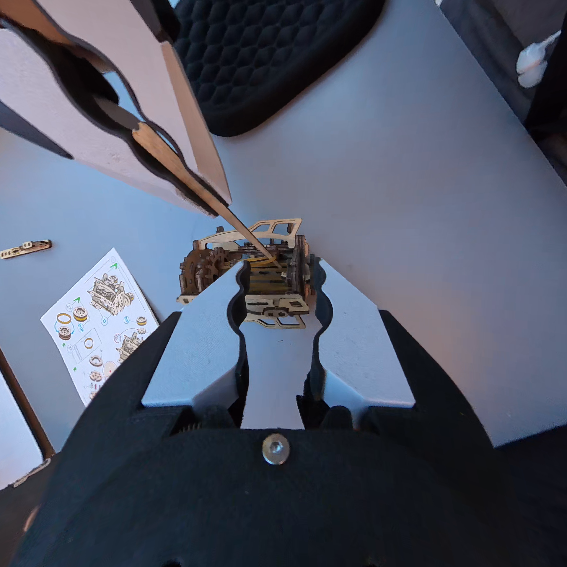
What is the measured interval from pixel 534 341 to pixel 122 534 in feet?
0.838

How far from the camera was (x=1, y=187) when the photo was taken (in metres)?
0.289

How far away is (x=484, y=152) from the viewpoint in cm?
17.7

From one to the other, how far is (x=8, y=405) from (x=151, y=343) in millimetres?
411

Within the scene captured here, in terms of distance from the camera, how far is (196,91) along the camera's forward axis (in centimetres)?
20.5

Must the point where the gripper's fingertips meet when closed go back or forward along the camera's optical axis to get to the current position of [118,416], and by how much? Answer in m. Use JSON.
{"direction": "back", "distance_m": 0.093}

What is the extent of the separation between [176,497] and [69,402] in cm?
35.9

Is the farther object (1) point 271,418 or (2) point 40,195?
(2) point 40,195

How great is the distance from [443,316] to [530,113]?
147mm

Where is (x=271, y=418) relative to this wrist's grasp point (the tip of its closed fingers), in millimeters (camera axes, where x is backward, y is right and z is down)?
(-78, -11, 146)

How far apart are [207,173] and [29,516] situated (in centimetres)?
34.2

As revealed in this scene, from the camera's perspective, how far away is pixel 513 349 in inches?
7.15

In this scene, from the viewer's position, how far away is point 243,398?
0.231 meters

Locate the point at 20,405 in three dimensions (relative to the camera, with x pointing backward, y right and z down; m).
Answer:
(-0.311, -0.344, 0.159)

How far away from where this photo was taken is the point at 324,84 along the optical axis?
0.199m

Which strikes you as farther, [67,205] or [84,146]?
[67,205]

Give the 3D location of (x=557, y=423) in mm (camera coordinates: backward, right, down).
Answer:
(-178, 206, 105)

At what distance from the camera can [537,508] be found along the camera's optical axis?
16.9cm

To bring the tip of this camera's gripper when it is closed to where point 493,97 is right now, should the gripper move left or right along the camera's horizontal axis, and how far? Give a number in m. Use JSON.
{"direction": "right", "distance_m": 0.154}

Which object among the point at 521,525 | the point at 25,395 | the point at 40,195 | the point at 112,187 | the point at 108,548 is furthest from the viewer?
the point at 25,395

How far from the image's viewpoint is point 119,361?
0.259 metres

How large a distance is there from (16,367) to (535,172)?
0.571 metres

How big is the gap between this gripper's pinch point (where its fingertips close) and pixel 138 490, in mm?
123

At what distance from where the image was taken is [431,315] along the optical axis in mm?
193

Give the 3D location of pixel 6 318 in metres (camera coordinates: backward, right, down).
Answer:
(-0.303, -0.353, 0.044)

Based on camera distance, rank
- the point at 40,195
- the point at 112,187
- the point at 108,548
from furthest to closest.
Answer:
the point at 40,195 > the point at 112,187 > the point at 108,548

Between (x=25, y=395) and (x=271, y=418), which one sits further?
(x=25, y=395)
